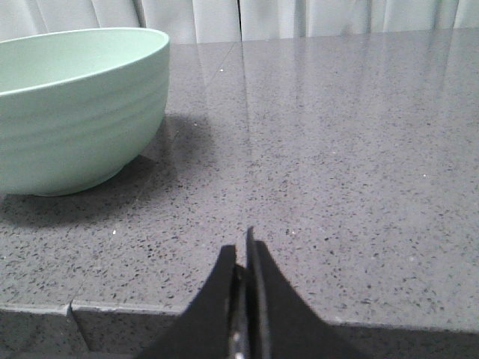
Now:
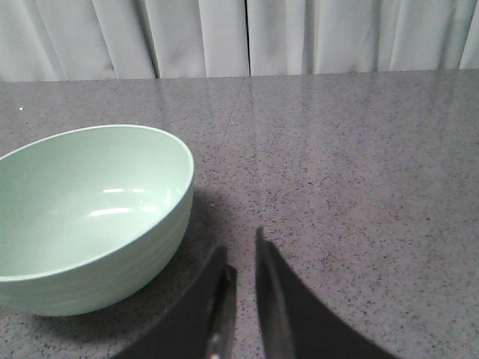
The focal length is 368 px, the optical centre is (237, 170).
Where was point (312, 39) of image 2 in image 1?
[304, 0]
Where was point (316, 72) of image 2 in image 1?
[308, 35]
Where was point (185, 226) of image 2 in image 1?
[161, 107]
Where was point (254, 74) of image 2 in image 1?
[245, 39]
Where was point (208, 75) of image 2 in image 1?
[198, 41]
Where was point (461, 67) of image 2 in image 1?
[455, 27]
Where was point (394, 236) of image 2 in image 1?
[392, 139]
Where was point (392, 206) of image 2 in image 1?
[390, 119]
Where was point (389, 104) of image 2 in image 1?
[384, 53]
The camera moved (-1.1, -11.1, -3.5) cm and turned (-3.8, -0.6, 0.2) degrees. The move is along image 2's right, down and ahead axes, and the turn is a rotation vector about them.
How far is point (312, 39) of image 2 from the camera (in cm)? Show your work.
In image 1: (304, 0)
Lens distortion: small
Corrected for the turn = (304, 0) rotated by (3.8, 0.6, -0.2) degrees = (310, -31)
Shift in y = -31 - 39 = -70 px
Pixels from centre = -31 - 170 = -201 px
Depth = (focal length · move down - pixels from centre · move ahead) / shift = (368 · (-11.1) - (-201) · (-3.5)) / (-70) = (-4084.8 - 703.5) / (-70) = -4788.3 / (-70) = 68.4 cm
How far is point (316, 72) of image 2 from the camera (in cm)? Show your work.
In image 1: (308, 35)
Lens distortion: small
Corrected for the turn = (308, 35) rotated by (3.8, 0.6, -0.2) degrees = (313, 6)
Shift in y = 6 - 72 = -66 px
Pixels from centre = 6 - 170 = -164 px
Depth = (focal length · move down - pixels from centre · move ahead) / shift = (368 · (-11.1) - (-164) · (-3.5)) / (-66) = (-4084.8 - 574) / (-66) = -4658.8 / (-66) = 70.6 cm
